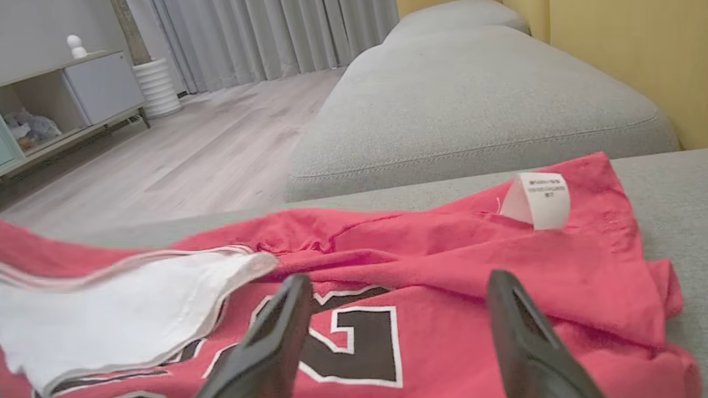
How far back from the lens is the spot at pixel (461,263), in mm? Around 199 millimeters
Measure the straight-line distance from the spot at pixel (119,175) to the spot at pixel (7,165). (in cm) Around 46.1 centimeters
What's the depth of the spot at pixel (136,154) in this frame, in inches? Around 94.7 inches
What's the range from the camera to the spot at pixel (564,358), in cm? Around 7.1 centimeters
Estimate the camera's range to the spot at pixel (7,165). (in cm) Around 205.4 centimeters
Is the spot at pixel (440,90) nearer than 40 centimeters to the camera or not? No
